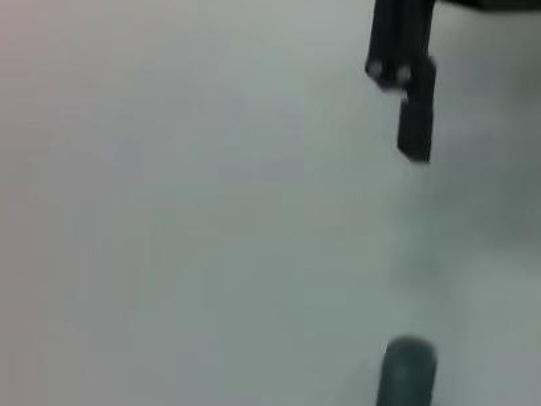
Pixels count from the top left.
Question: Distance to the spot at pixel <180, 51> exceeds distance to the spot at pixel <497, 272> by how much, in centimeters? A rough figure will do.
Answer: about 6 centimetres

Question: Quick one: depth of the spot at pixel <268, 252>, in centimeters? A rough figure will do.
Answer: about 34 centimetres

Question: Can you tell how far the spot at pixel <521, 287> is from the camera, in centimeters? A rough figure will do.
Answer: about 32 centimetres

